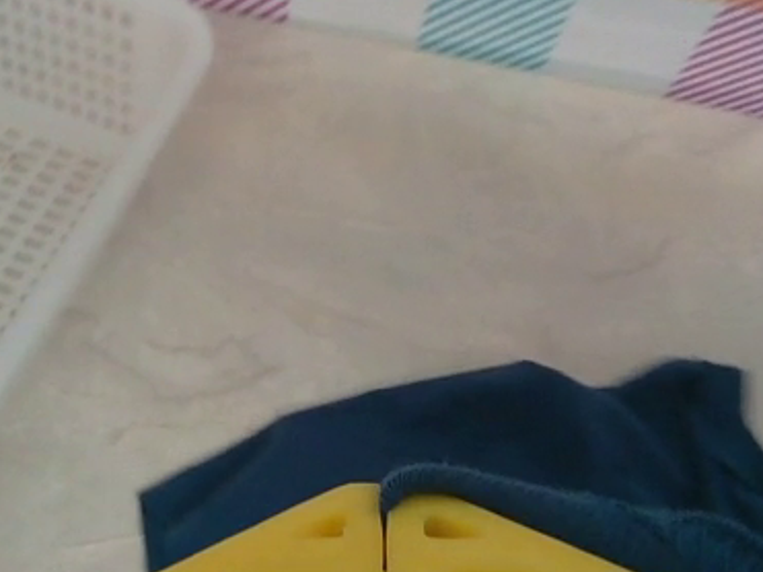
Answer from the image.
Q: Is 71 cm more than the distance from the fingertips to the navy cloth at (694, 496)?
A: Yes
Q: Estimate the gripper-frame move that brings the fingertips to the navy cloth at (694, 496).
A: Right by 15.5 cm / down by 22.1 cm / forward by 22.9 cm
